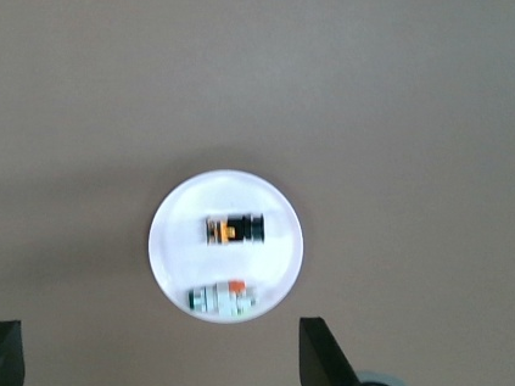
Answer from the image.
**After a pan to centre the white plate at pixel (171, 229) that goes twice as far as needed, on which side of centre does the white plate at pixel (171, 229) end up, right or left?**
Right.

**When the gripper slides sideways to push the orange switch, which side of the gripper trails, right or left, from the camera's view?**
Left.

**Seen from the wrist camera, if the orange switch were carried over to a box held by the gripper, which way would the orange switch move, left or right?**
Left.

